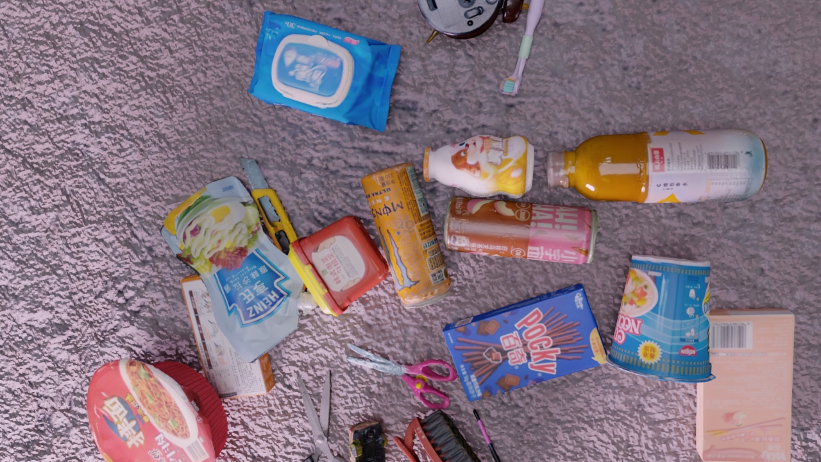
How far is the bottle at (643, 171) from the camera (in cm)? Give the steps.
Edge pixels: (546, 170), (766, 164)
Physical size across the view ≈ 20.9 cm
Size in pixels = √((766 − 546)² + (170 − 164)²) = 220 px
Focal length ≈ 590 px
Depth = focal length × physical size / size in pixels = 590 × 20.9 / 220 = 56.0 cm
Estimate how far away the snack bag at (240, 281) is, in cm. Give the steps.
Edge pixels: (191, 195), (282, 340)
Physical size across the view ≈ 18.9 cm
Size in pixels = √((282 − 191)² + (340 − 195)²) = 171 px
Depth = focal length × physical size / size in pixels = 590 × 18.9 / 171 = 65.2 cm
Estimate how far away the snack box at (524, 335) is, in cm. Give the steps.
Edge pixels: (454, 366), (596, 322)
Physical size across the view ≈ 16.0 cm
Size in pixels = √((596 − 454)² + (366 − 322)²) = 149 px
Depth = focal length × physical size / size in pixels = 590 × 16.0 / 149 = 63.4 cm
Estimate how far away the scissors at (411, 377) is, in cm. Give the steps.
Edge pixels: (347, 358), (456, 378)
Physical size across the view ≈ 12.5 cm
Size in pixels = √((456 − 347)² + (378 − 358)²) = 111 px
Depth = focal length × physical size / size in pixels = 590 × 12.5 / 111 = 66.4 cm
